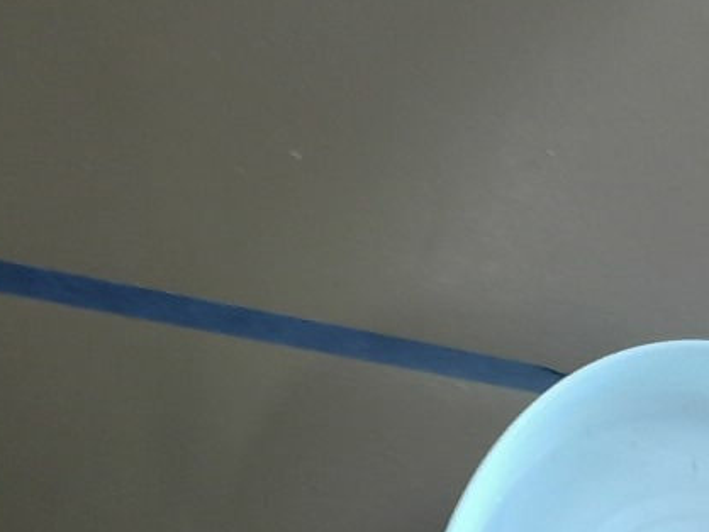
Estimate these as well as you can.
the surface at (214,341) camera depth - 23.2cm.
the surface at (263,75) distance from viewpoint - 27.9cm.
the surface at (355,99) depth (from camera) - 28.5cm.
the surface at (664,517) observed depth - 20.1cm.
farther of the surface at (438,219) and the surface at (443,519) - The surface at (438,219).
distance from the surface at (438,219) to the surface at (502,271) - 2.8cm.
